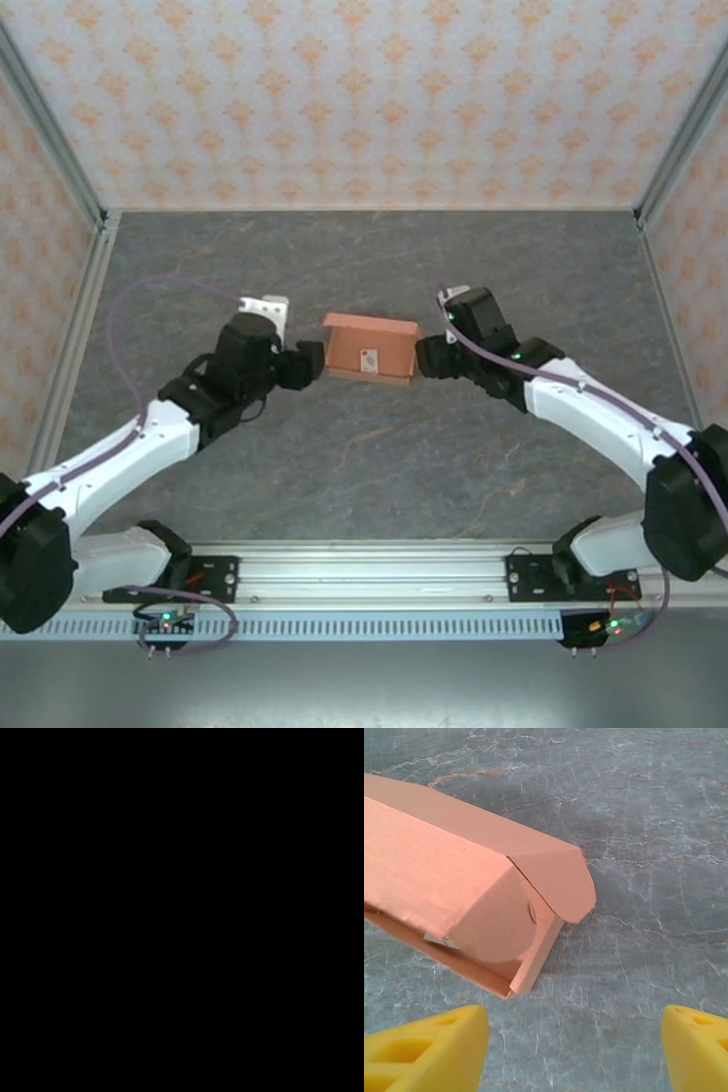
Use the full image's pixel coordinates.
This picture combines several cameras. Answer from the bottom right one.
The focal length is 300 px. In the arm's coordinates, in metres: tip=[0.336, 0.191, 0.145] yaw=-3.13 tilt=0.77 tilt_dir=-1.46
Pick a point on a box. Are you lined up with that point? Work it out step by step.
Box: at (427, 857)
Where the gripper would land if lowered straight down: (591, 1009)
Error right in the picture ~ -0.052 m
Error up in the picture ~ 0.056 m
Picture right, in the arm's axes = (cos(yaw), sin(yaw)) = (cos(-3.13), sin(-3.13)) = (-1.000, -0.012)
Picture up, in the arm's axes = (-sin(yaw), cos(yaw)) = (0.012, -1.000)
Move = error right * picture right + error up * picture up = -0.052 * (-1.000, -0.012) + 0.056 * (0.012, -1.000) = (0.053, -0.055) m
New position = tip + move = (0.336, 0.191) + (0.053, -0.055) = (0.389, 0.136) m
Length of the move = sqrt(0.053**2 + (-0.055)**2) = 0.076 m
Lined up (within 0.02 m)? 0.076 >= 0.02, so no
